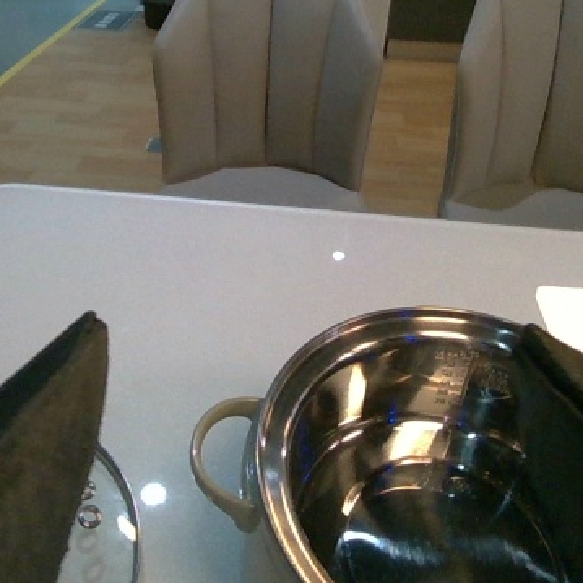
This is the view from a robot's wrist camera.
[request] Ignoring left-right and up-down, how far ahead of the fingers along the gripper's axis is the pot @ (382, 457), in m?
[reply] Around 0.205 meters forward.
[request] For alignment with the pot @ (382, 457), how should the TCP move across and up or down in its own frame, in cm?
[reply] Move 7.8 centimeters right and 28.5 centimeters down.
